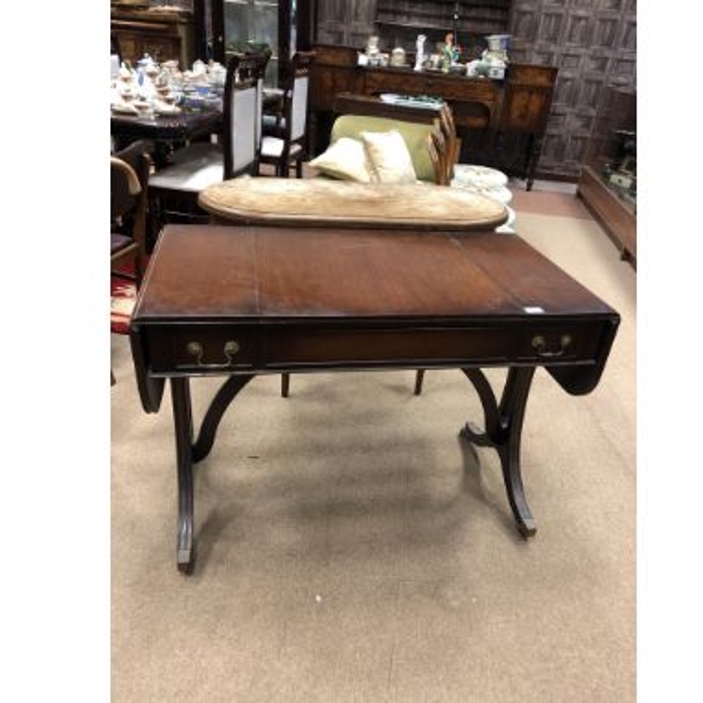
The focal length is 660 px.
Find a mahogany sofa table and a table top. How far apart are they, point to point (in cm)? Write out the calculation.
Mahogany sofa table: at (359, 324), depth ≈ 118.4 cm
Table top: at (354, 276), depth ≈ 132.2 cm
Gap across the image ≈ 10.2 cm
Depth gap = 132.2 − 118.4 = 13.8 cm
Distance = √(gap across the image² + depth gap²) = √(10.2² + 13.8²) = 17.2 cm
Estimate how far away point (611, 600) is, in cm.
151.5
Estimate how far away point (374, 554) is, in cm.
157.9
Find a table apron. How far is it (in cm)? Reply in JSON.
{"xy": [368, 346], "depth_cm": 122.3}
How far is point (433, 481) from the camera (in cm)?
182.1
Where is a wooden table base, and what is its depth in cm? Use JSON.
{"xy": [492, 437], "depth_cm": 179.7}
